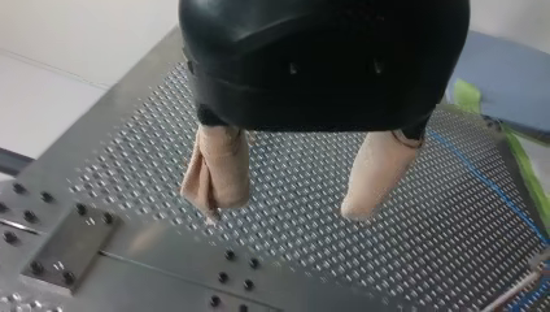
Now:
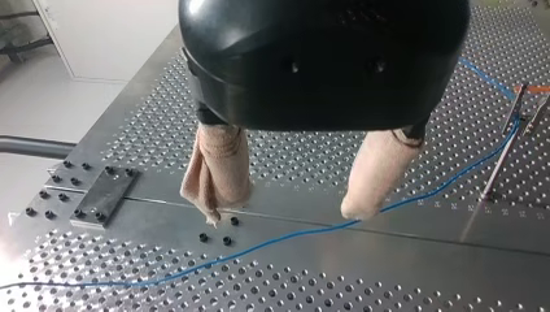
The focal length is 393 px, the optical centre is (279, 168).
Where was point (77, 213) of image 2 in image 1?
[34, 268]
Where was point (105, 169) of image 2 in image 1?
[76, 207]
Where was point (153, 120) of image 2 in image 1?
[137, 151]
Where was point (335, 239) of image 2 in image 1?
out of view
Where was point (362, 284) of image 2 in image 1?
out of view
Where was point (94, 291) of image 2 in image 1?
out of view
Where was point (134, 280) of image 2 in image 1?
out of view
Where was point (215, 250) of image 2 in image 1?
out of view
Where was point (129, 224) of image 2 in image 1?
[106, 293]
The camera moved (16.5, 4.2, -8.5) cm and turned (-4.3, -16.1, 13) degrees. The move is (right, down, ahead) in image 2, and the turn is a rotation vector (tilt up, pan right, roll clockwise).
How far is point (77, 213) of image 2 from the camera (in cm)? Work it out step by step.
In image 1: (34, 268)
Lens distortion: small
Corrected for the turn = (34, 268) rotated by (4.3, 16.1, -13) degrees = (191, 262)
Shift in x = 191 − 77 = 114 px
Pixels from centre = 191 − 279 = -88 px
Depth = (focal length × move right − pixels from centre × move ahead) / shift = (393 × 16.5 − (-88) × (-8.5)) / 114 = (6484.5 − 748) / 114 = 5736.5 / 114 = 50.3 cm
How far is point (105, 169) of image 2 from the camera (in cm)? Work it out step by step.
In image 1: (76, 207)
Lens distortion: small
Corrected for the turn = (76, 207) rotated by (4.3, 16.1, -13) degrees = (210, 204)
Shift in x = 210 − 105 = 105 px
Pixels from centre = 210 − 279 = -69 px
Depth = (focal length × move right − pixels from centre × move ahead) / shift = (393 × 16.5 − (-69) × (-8.5)) / 105 = (6484.5 − 586.5) / 105 = 5898 / 105 = 56.2 cm
